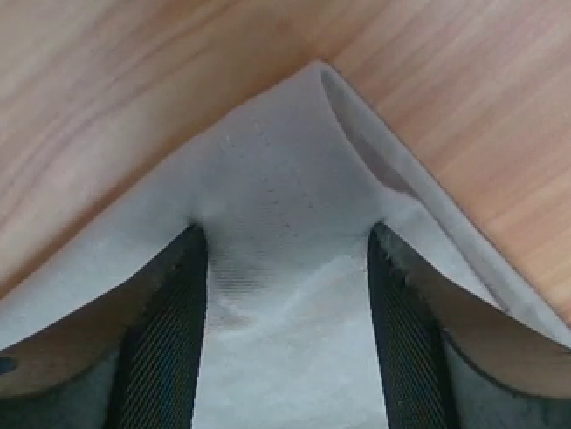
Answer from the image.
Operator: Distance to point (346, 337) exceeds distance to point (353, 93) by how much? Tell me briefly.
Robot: Subtracting the depth of point (353, 93) from that of point (346, 337) gives 4.2 centimetres.
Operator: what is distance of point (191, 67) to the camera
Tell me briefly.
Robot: From the viewpoint of this photo, point (191, 67) is 12.8 centimetres away.
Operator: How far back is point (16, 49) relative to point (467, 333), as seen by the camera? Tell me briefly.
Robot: The distance from the camera to point (16, 49) exceeds that to point (467, 333) by 3.3 centimetres.
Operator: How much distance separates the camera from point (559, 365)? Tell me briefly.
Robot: The z-distance from the camera to point (559, 365) is 8.0 centimetres.
